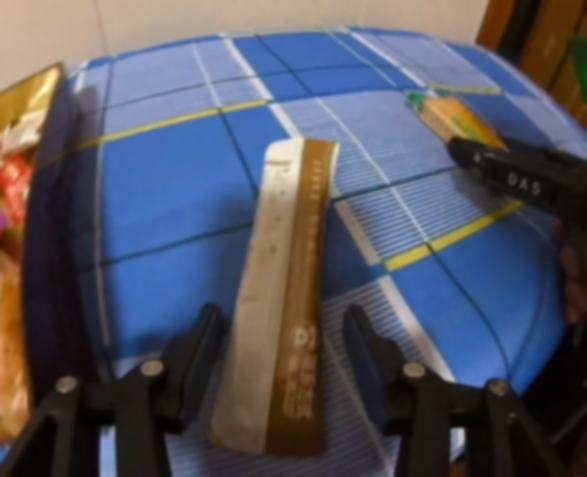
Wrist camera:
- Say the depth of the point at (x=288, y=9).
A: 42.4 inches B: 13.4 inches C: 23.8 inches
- B: 13.4 inches
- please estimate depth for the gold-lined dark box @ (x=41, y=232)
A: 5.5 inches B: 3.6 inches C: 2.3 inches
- B: 3.6 inches
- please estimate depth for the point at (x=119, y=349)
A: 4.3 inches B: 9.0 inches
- A: 4.3 inches
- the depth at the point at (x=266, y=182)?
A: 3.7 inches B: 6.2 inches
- B: 6.2 inches
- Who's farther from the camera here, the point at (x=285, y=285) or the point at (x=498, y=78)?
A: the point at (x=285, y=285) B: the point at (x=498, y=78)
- B: the point at (x=498, y=78)
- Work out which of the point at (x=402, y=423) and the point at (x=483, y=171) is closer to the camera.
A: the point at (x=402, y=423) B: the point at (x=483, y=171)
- A: the point at (x=402, y=423)
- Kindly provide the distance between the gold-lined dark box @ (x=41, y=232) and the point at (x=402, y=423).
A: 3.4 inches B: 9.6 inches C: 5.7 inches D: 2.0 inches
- C: 5.7 inches
